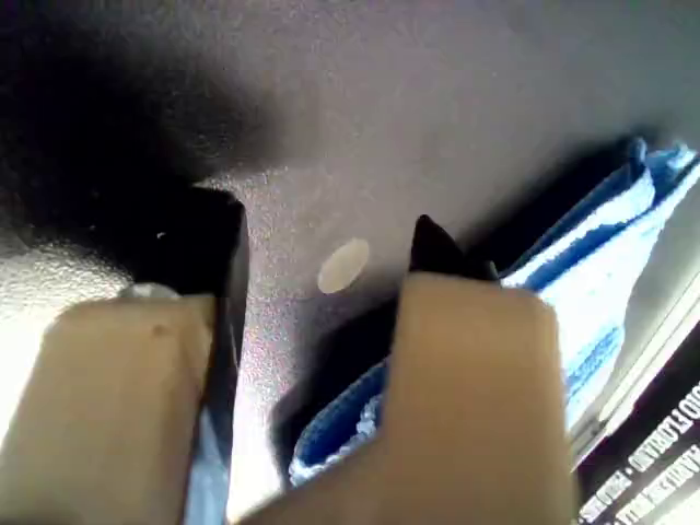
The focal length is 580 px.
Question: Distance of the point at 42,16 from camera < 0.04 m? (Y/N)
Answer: N

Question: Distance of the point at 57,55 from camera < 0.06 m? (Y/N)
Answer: N

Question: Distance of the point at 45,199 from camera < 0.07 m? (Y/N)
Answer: N

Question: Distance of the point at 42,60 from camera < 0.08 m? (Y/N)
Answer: N

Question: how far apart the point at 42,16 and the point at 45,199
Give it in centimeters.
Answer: 3.4 cm

